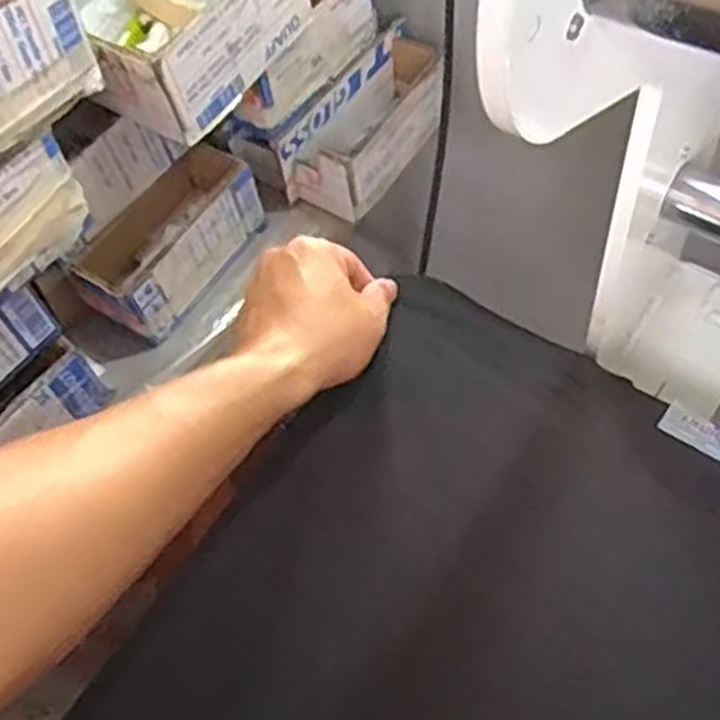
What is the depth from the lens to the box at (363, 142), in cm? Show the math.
Opposite edges: (437, 53), (312, 206)
Actual size parallel to the image plane: about 17.8 cm
Size in the image = sqrt((437 - 312)^2 + (206 - 53)^2) = 198 px
Focal length: about 840 px
Distance = focal length * actual size / size in the image = 840 * 17.8 / 198 = 75.5 cm
